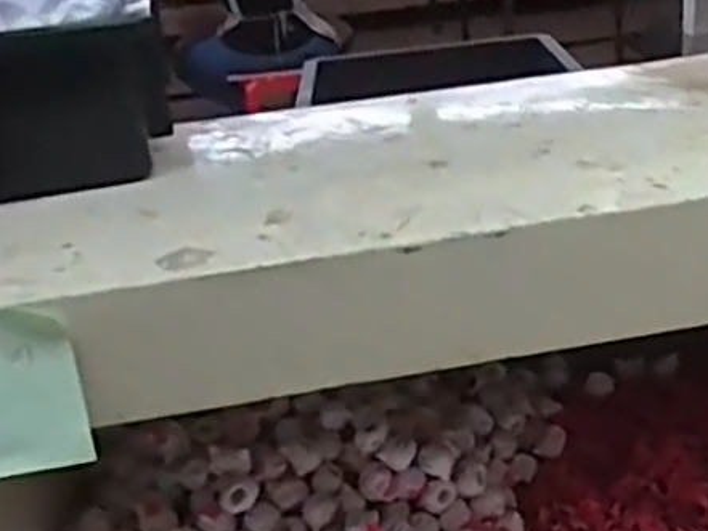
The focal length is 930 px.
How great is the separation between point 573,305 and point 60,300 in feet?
0.779

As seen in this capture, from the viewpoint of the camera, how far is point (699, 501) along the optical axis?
607 mm

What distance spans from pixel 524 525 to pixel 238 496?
192 mm

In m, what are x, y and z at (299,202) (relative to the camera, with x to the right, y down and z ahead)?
(-0.027, -0.032, 0.501)

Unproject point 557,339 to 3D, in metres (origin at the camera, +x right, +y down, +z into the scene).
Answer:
(0.104, 0.038, 0.465)

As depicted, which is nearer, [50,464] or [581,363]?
[50,464]

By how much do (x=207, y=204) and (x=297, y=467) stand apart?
199 mm

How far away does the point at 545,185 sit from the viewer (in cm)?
46.8

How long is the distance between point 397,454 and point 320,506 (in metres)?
0.061

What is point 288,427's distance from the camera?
2.161ft

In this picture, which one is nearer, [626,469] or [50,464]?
[50,464]

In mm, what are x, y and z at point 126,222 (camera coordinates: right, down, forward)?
(-116, -21, 510)

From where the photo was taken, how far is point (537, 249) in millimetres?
438

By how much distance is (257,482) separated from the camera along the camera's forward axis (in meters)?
0.611

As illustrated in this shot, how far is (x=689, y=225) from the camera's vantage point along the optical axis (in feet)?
1.425

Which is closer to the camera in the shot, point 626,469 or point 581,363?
point 626,469

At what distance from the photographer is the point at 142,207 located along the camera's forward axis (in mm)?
525

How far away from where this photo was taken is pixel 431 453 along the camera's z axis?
622 mm

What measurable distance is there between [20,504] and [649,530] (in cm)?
40.5

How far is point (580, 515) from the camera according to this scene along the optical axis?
1.999 feet

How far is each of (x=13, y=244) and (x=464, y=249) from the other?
0.229 meters

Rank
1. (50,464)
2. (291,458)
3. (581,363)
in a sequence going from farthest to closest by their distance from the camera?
(581,363) > (291,458) > (50,464)

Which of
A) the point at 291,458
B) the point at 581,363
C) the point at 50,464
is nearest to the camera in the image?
the point at 50,464
